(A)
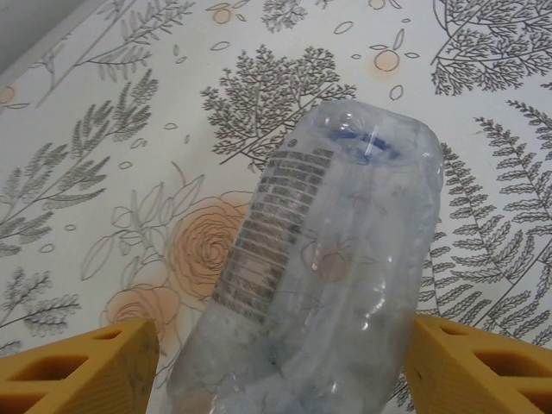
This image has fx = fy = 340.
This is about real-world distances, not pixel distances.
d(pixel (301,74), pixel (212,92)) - 37 millimetres.
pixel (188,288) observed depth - 129 millimetres.
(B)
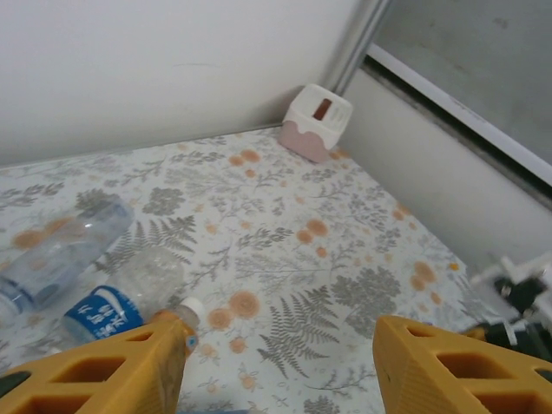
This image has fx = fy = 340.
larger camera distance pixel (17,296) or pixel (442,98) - Pixel (442,98).
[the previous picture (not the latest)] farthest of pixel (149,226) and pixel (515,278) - Pixel (149,226).
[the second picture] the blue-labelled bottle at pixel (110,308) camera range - 327 millimetres.
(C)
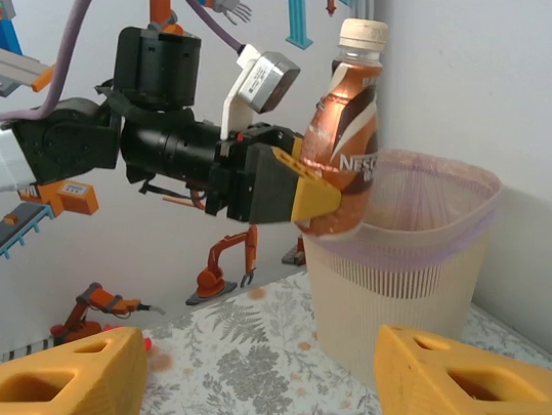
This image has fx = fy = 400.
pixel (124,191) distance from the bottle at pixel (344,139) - 555 millimetres.
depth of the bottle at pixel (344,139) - 298 millimetres.
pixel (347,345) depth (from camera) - 622 millimetres.
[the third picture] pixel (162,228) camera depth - 806 millimetres.
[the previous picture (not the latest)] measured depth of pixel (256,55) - 685 millimetres.
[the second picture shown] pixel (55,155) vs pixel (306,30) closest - Pixel (55,155).
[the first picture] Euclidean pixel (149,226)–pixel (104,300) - 34 millimetres.
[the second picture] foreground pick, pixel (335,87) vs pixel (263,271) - Pixel (263,271).
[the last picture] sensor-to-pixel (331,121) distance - 300 millimetres.
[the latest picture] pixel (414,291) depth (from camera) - 512 millimetres.
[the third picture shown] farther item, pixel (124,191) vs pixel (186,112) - Pixel (124,191).
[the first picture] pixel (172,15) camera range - 150 millimetres.
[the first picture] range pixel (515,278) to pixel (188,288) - 114 millimetres.
